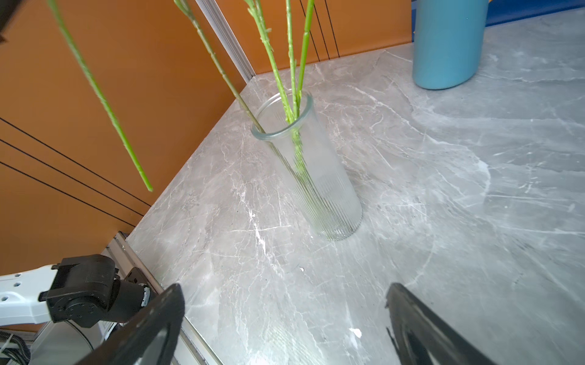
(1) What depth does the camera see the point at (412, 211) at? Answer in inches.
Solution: From the lens, the point at (412, 211) is about 11.2 inches away.
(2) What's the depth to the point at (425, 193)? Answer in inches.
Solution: In camera coordinates, the point at (425, 193) has a depth of 11.5 inches.
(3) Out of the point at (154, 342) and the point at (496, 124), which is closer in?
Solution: When the point at (154, 342) and the point at (496, 124) are compared by distance to the camera, the closer is the point at (154, 342).
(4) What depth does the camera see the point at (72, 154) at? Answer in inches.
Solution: Judging by eye, the point at (72, 154) is 21.1 inches from the camera.
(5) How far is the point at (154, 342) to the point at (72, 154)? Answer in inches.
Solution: The distance of the point at (154, 342) from the point at (72, 154) is about 27.2 inches.
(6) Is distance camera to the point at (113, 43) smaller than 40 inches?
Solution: Yes
